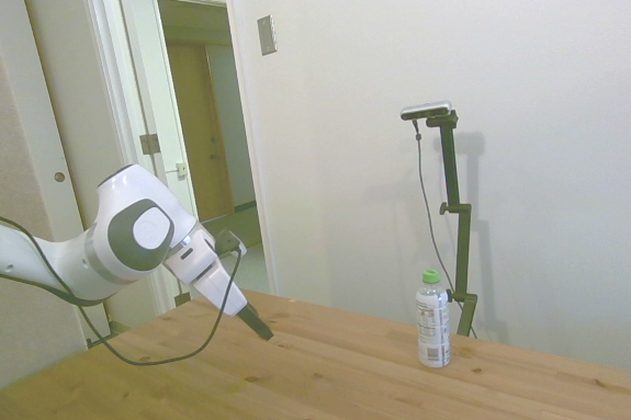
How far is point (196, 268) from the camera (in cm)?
61.5
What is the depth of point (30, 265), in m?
0.557
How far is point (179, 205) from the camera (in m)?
0.654
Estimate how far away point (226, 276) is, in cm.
62.4
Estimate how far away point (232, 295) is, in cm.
62.9
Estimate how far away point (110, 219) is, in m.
0.554
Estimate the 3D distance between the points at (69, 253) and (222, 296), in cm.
21.3
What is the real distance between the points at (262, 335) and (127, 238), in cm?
28.4
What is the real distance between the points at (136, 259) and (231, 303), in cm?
15.1
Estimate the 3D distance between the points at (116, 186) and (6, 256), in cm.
15.7
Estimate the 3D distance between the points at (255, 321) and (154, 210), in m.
0.243
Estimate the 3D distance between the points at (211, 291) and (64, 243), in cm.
21.6
